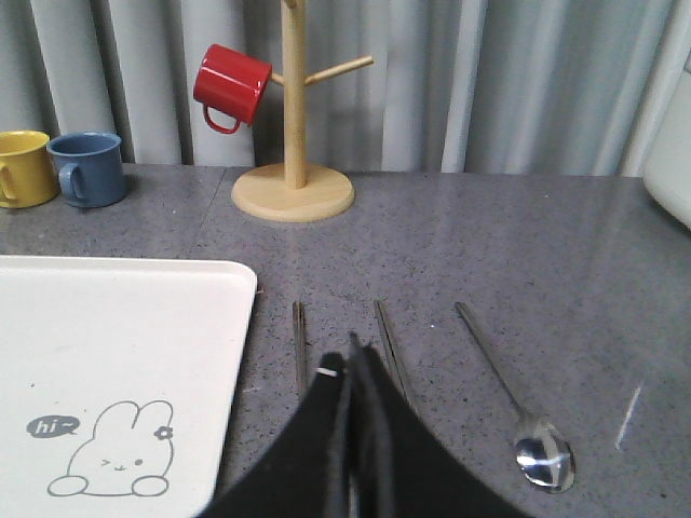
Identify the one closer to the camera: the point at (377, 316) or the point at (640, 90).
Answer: The point at (377, 316)
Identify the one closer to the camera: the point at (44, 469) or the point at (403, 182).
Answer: The point at (44, 469)
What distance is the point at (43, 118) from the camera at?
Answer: Approximately 71.5 cm
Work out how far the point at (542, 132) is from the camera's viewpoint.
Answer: Approximately 71.7 cm
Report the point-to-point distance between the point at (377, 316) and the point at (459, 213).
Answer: Approximately 23.1 cm
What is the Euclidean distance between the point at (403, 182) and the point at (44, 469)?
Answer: Approximately 50.7 cm
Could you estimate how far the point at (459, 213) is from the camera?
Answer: Approximately 63.0 cm
